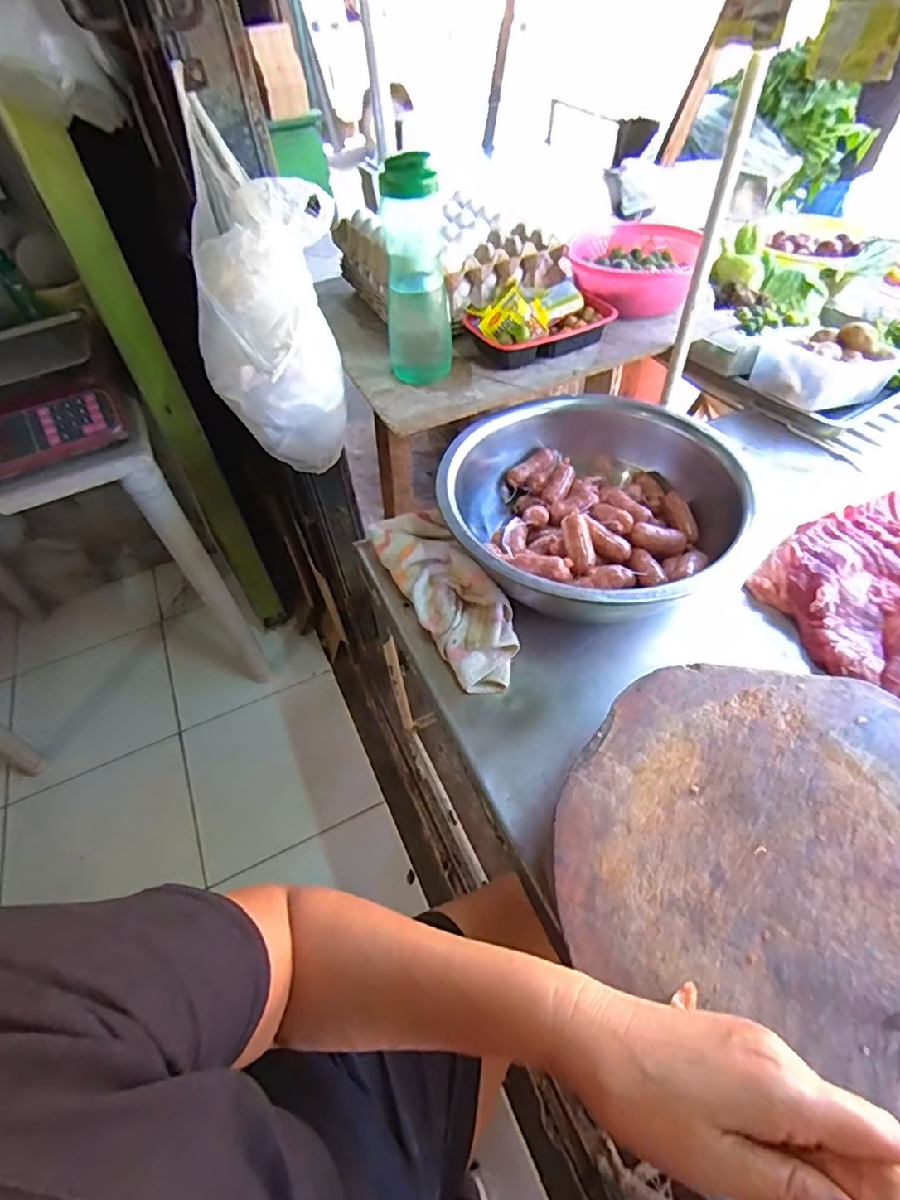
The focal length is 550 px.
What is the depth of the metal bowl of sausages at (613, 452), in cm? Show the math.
Edges: (437, 503), (754, 503)
True size: about 40.2 cm
Size in the image = 754 - 437 = 317 px
Depth = focal length * true size / size in the image = 550 * 40.2 / 317 = 69.7 cm
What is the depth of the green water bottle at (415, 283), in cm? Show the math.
Edges: (406, 151), (424, 386)
True size: about 31.2 cm
Size in the image = sqrt((424 - 406)^2 + (386 - 151)^2) = 236 px
Depth = focal length * true size / size in the image = 550 * 31.2 / 236 = 72.7 cm
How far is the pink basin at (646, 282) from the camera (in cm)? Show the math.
Edges: (567, 256), (697, 256)
True size: about 22.0 cm
Size in the image = 697 - 567 = 130 px
Depth = focal length * true size / size in the image = 550 * 22.0 / 130 = 93.1 cm
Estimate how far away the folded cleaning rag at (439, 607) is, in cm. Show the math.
Edges: (394, 517), (506, 690)
True size: about 25.8 cm
Size in the image = sqrt((506 - 394)^2 + (690 - 517)^2) = 206 px
Depth = focal length * true size / size in the image = 550 * 25.8 / 206 = 68.9 cm
